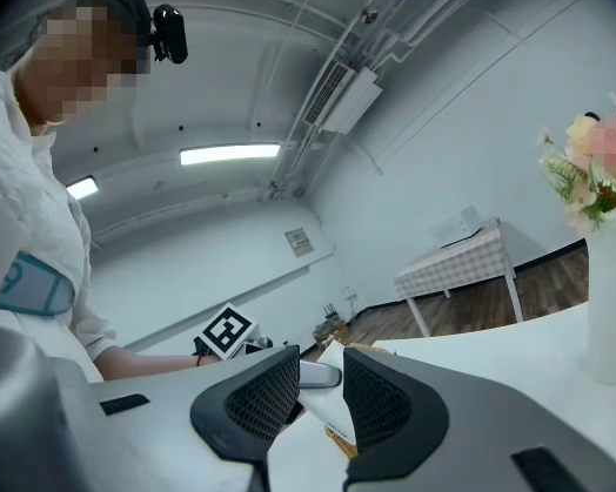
[request] Is the point at x=435, y=174 nearer to the point the photo was taken from than the point at x=258, y=228?
[reply] yes
[request] how far away is the point at x=313, y=228 from the camera in this shot
Measure in meters. Just the number.
[reply] 3.72
[request] Tell me how far it is between the point at x=435, y=174 and the point at x=313, y=228. Measure in meters. Just the number.
[reply] 2.45
[request] Please tell me the depth of the point at x=455, y=173 as seen from the camera. Measure in meters. Just the number.
[reply] 1.63
[request] Please give distance of the point at x=313, y=167 from the point at x=260, y=193. Measure in meters. Just the number.
[reply] 1.15
[request] How far is the point at x=455, y=173 to the point at x=214, y=135 in meters? Just the number.
[reply] 3.09
[request] For this image, determine the depth of the point at x=313, y=167. Measure in meters. Just the number.
[reply] 3.42
